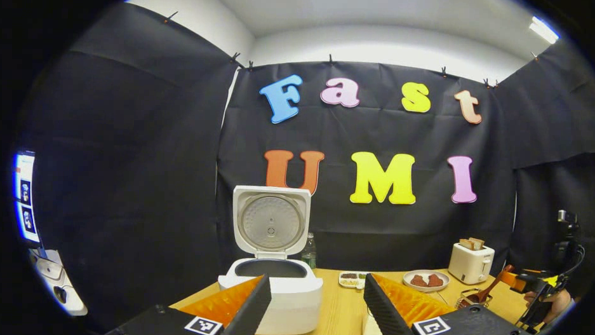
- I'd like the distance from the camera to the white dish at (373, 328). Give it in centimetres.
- 28.0 centimetres
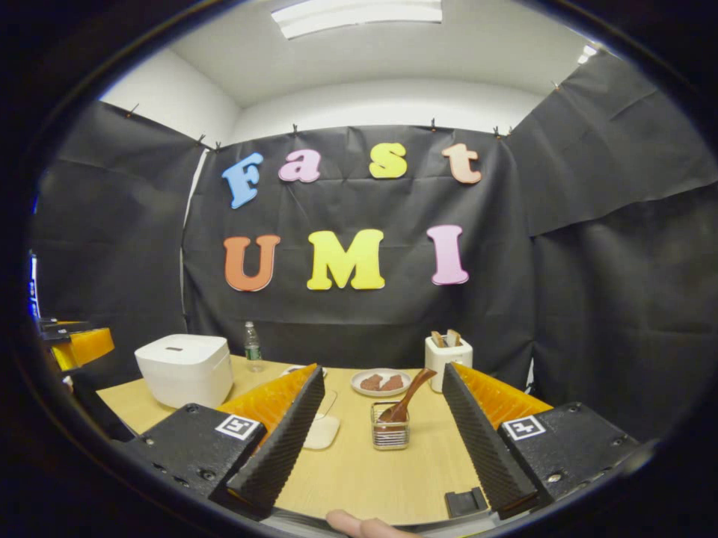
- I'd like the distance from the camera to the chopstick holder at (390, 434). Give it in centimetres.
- 35.8 centimetres
